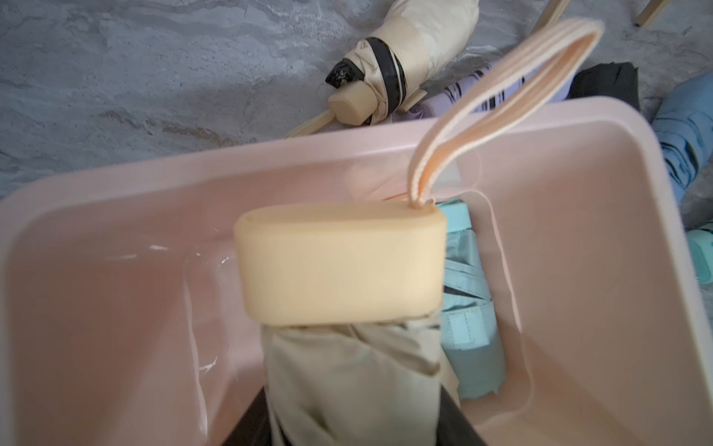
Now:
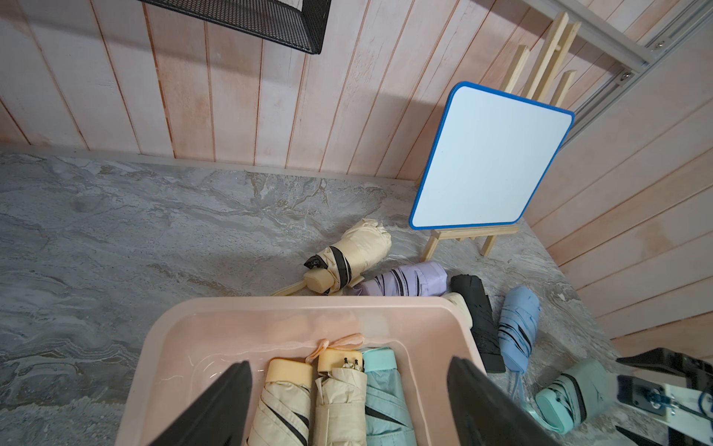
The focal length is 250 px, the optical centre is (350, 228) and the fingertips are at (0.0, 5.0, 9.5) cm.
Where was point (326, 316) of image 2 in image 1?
[360, 165]
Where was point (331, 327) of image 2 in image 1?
[368, 181]
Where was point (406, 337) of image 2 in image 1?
[498, 182]
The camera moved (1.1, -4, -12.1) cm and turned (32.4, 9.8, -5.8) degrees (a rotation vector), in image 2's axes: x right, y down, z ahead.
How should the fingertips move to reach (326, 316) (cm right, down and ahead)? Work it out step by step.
Match in image 1: (360, 165)
Lens distortion: small, but non-square pixels can throw off triangulation
Estimated depth ≈ 24.8 cm
Right of the camera ≈ -2.4 cm
Down from the camera ≈ 8.2 cm
From the fingertips = (right, down, depth) - fingertips = (-2.4, 8.2, 24.8) - (0.0, 5.0, 9.5) = (-2.4, 3.2, 15.3) cm
Is that point where the fingertips would close? no
